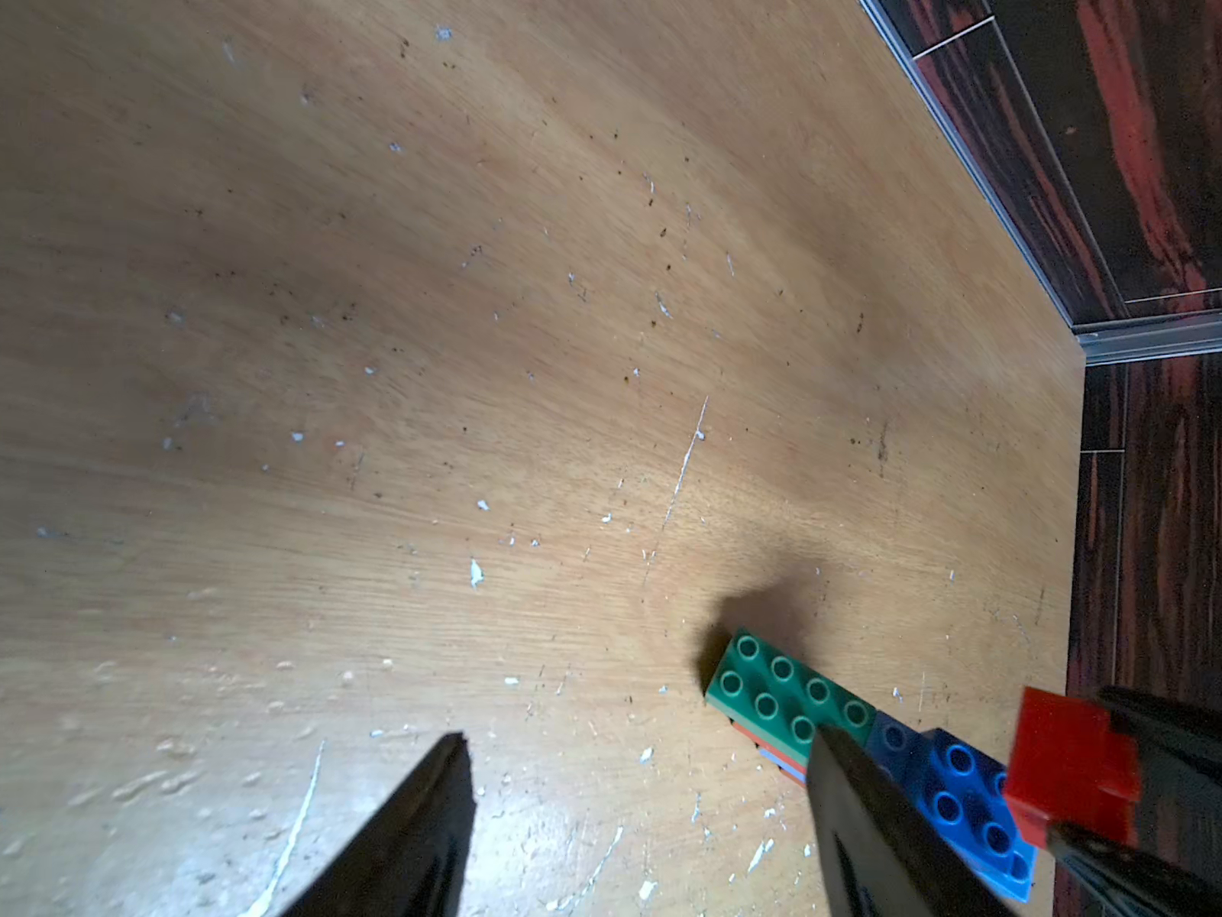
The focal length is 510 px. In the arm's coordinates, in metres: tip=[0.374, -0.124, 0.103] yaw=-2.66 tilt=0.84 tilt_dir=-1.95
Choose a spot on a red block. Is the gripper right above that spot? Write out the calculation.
Red block: pixel (1071, 766)
Spot straight below the gripper: (445, 640)
Gap right in the image ≈ 0.130 m
Gap up in the image ≈ -0.030 m
Image right, in the arm's axes = (cos(yaw), sin(yaw)) = (cos(-2.66), sin(-2.66)) = (-0.886, -0.463)
Image up, in the arm's axes = (-sin(yaw), cos(yaw)) = (0.463, -0.886)
Move = gap right * image right + gap up * image up = 0.130 * (-0.886, -0.463) + (-0.030) * (0.463, -0.886) = (-0.129, -0.034) m
Target = tip + move = (0.374, -0.124) + (-0.129, -0.034) = (0.245, -0.158) m
Length of the move = sqrt((-0.129)^2 + (-0.034)^2) = 0.133 m
Lined up (within 0.02 m)? 0.133 >= 0.02, so no
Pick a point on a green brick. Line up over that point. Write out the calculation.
Green brick: pixel (780, 708)
Spot straight below the gripper: (445, 640)
Gap right in the image ≈ 0.126 m
Gap up in the image ≈ -0.041 m
Image right, in the arm's axes = (cos(yaw), sin(yaw)) = (cos(-2.66), sin(-2.66)) = (-0.886, -0.463)
Image up, in the arm's axes = (-sin(yaw), cos(yaw)) = (0.463, -0.886)
Move = gap right * image right + gap up * image up = 0.126 * (-0.886, -0.463) + (-0.041) * (0.463, -0.886) = (-0.131, -0.022) m
Target = tip + move = (0.374, -0.124) + (-0.131, -0.022) = (0.243, -0.146) m
Length of the move = sqrt((-0.131)^2 + (-0.022)^2) = 0.133 m
Lined up before moving (within 0.02 m)? 0.133 >= 0.02, so no
